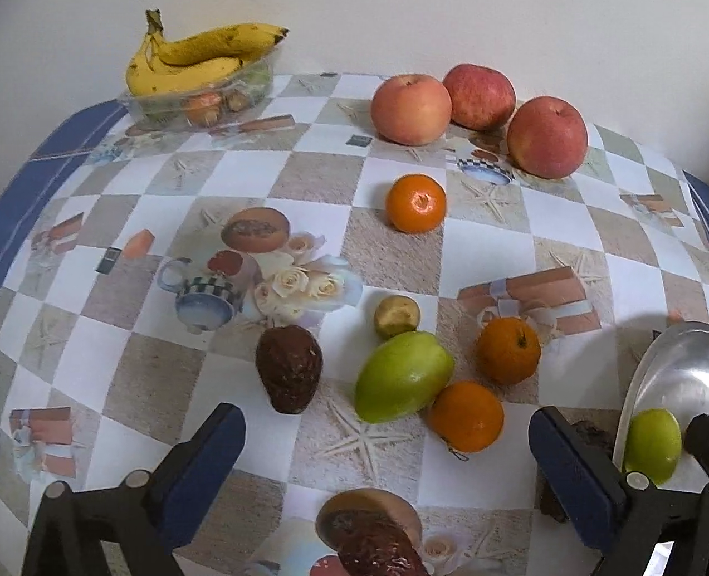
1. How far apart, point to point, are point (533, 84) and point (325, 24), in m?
about 0.273 metres
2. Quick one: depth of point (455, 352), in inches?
about 7.5 inches
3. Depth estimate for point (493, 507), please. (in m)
about 0.142 metres
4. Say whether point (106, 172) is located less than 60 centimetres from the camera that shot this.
yep
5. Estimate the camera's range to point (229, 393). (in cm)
about 18.1 centimetres
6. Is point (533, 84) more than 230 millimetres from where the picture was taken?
yep
